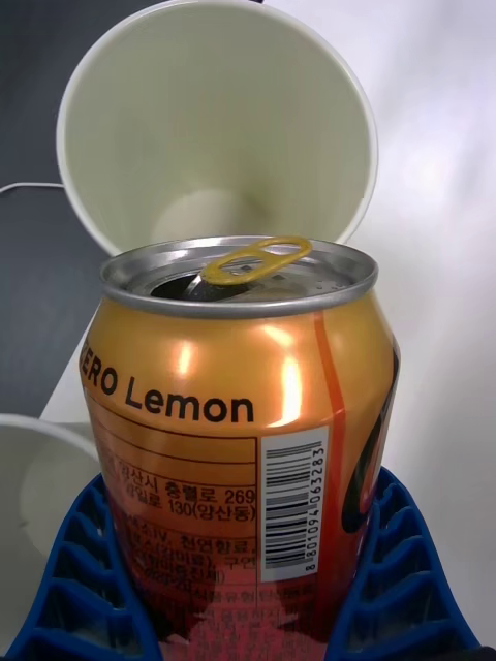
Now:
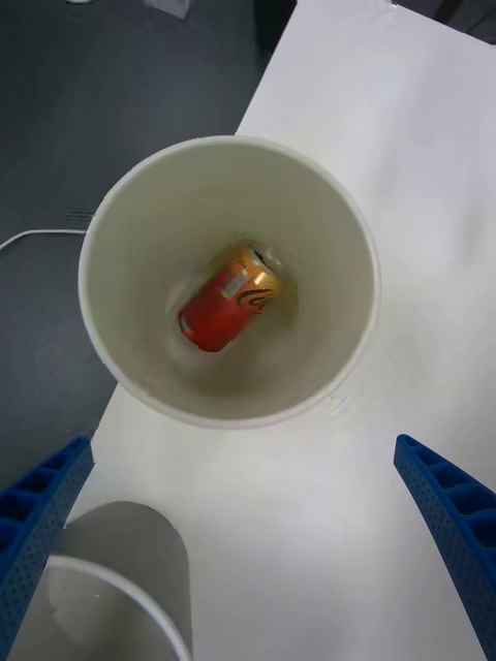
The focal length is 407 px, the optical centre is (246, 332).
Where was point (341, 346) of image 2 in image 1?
[333, 227]
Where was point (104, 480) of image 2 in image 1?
[83, 398]
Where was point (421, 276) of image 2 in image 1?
[416, 209]
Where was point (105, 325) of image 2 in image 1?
[85, 184]
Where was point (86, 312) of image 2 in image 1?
[63, 156]
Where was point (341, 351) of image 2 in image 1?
[333, 230]
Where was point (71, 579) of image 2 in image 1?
[45, 496]
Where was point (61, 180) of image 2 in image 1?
[52, 135]
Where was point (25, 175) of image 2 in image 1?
[14, 127]
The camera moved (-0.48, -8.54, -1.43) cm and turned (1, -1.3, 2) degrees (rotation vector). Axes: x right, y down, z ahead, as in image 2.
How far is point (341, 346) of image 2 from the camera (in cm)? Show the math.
Same point in image 1: (333, 227)
Lens distortion: small
With the camera's turn undone = (333, 227) rotated by (-1, 1.3, -2) degrees = (339, 231)
Parallax in y = 231 - 346 = -115 px
Pixels from centre = 231 - 332 = -101 px
Depth = (focal length · move down - pixels from centre · move ahead) / parallax = (407 · (-8.54) - (-101) · (-1.43)) / (-115) = (-3475.78 - 144.43) / (-115) = -3620.21 / (-115) = 31.5 cm
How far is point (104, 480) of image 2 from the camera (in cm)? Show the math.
Same point in image 1: (83, 398)
Lens distortion: small
With the camera's turn undone = (83, 398) rotated by (-1, 1.3, -2) degrees = (96, 410)
Parallax in y = 410 - 480 = -70 px
Pixels from centre = 410 - 332 = 78 px
Depth = (focal length · move down - pixels from centre · move ahead) / parallax = (407 · (-8.54) - 78 · (-1.43)) / (-70) = (-3475.78 - (-111.54)) / (-70) = -3364.24 / (-70) = 48.1 cm
